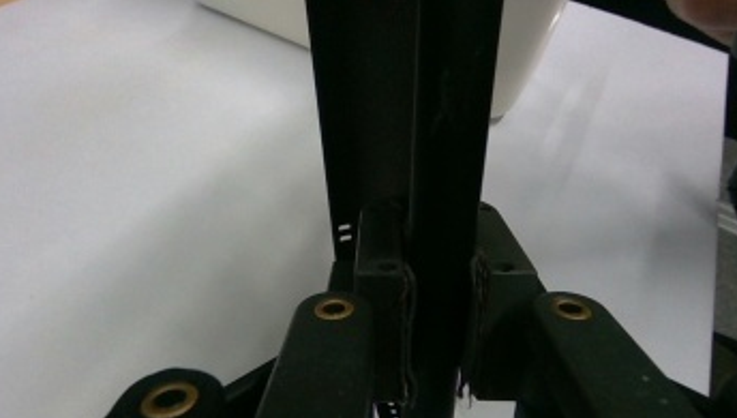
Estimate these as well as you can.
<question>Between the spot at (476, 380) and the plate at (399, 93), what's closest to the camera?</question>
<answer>the spot at (476, 380)</answer>
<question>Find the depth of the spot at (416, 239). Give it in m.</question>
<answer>0.08 m</answer>
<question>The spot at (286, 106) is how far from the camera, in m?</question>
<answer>0.30 m</answer>
